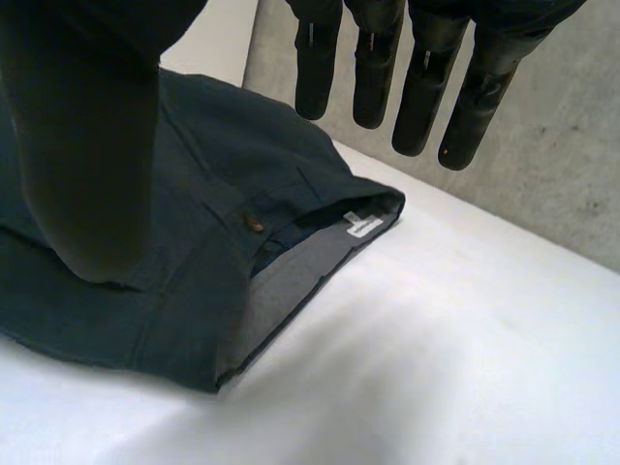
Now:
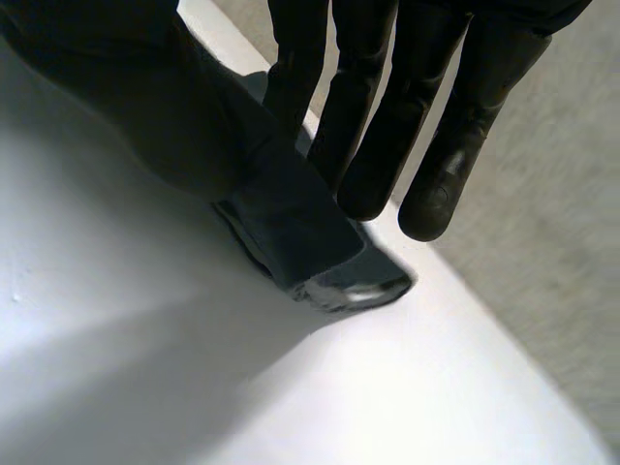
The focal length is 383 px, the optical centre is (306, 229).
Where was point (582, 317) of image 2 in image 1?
out of view
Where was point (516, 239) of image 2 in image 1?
out of view
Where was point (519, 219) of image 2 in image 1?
out of view
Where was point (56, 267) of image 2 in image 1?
[262, 449]
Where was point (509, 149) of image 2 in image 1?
out of view
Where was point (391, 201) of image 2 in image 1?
[517, 226]
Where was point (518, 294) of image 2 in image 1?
out of view
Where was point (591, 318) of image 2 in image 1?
out of view
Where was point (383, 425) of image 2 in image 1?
out of view
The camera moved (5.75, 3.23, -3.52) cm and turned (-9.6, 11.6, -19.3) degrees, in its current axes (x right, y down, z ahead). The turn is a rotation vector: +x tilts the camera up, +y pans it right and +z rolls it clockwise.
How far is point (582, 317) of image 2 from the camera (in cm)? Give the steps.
Same point in image 1: out of view, so can't triangulate
Depth ≈ 59.3 cm
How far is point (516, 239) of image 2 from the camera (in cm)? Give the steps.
Same point in image 1: out of view, so can't triangulate
Depth ≈ 62.8 cm
